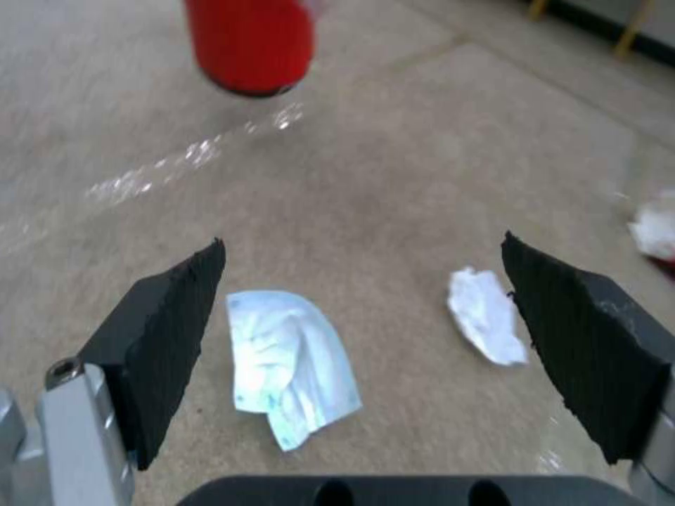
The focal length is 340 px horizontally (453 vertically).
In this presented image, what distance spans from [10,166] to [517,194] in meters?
0.782

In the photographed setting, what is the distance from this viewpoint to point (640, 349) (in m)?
0.074

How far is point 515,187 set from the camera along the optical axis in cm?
64.2

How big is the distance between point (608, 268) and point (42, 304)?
0.764 meters

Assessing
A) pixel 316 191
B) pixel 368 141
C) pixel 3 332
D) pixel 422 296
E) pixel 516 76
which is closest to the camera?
pixel 3 332

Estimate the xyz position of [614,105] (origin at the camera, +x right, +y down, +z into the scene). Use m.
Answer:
(0.790, -0.317, 0.979)

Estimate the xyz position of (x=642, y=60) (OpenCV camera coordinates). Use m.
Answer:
(1.156, -0.551, 1.306)

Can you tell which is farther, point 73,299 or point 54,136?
point 54,136

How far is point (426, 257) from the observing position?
1.611 ft

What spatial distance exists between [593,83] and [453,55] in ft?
1.499

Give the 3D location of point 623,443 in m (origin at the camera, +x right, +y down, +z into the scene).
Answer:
(0.066, 0.033, 0.079)

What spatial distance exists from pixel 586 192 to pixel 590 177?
6.4 centimetres

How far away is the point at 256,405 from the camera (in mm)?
304

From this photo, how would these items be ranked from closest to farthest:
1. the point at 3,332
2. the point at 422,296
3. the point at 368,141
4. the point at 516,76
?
1. the point at 3,332
2. the point at 422,296
3. the point at 368,141
4. the point at 516,76

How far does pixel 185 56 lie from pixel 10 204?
40.2 centimetres

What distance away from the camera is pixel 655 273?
56.0 cm

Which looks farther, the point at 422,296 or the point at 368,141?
the point at 368,141

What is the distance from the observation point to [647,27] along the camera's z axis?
1353 millimetres

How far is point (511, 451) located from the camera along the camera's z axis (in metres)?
0.346

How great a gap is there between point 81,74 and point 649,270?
1.004 metres

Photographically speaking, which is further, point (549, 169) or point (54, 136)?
point (549, 169)

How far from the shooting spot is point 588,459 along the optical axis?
35.5 centimetres

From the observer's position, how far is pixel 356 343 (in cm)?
38.8
